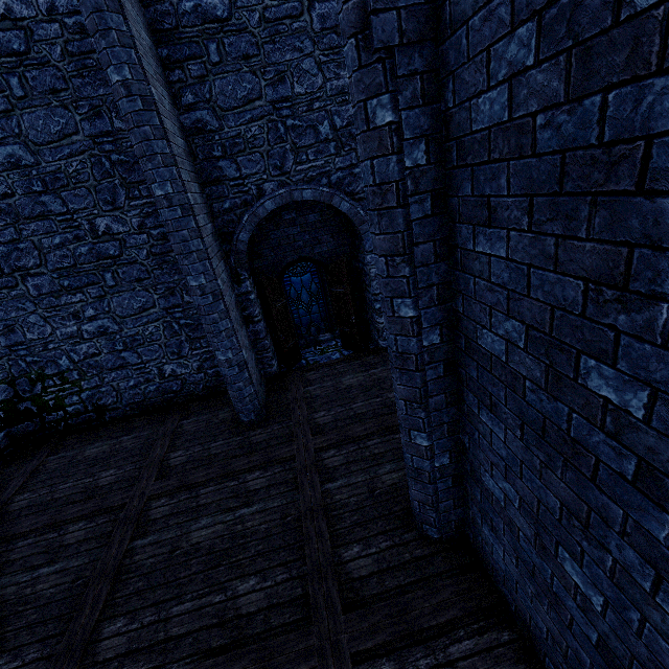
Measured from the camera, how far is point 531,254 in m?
1.87

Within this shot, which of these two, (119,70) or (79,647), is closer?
(79,647)

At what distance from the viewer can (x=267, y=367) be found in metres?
8.43

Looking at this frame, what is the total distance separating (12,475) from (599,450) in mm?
10297

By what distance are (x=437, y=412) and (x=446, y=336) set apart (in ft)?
2.75

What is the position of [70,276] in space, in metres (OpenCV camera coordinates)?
(-5.63, -1.24, 7.13)

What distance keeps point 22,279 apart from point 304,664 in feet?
27.8

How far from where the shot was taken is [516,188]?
6.07 feet

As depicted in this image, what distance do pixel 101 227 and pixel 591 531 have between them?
8.67 meters

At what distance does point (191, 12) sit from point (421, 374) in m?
7.45

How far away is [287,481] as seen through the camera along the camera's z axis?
5.57 m

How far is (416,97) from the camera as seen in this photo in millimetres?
2316

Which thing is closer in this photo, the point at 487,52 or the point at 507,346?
the point at 487,52

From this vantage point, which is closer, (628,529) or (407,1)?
(628,529)

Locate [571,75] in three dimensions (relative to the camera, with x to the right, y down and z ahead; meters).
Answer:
(0.98, -1.07, 1.39)

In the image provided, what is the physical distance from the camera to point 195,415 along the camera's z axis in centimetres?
795

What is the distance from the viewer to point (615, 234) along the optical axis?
1.38 m

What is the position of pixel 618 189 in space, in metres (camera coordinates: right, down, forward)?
(1.12, -0.57, 1.32)

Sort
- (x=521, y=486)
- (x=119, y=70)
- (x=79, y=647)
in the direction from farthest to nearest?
(x=119, y=70), (x=79, y=647), (x=521, y=486)

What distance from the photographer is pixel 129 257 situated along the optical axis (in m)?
7.19

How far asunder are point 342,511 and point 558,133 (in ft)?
16.1

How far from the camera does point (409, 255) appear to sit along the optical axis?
108 inches

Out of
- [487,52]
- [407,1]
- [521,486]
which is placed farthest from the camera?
[521,486]
